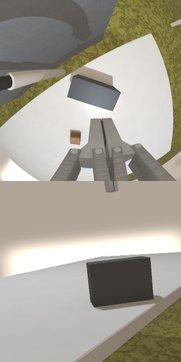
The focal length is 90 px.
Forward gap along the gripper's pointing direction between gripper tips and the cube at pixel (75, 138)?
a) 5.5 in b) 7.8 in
b) 7.8 in
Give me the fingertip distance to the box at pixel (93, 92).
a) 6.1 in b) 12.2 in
a) 6.1 in
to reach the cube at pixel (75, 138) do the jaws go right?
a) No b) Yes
a) No
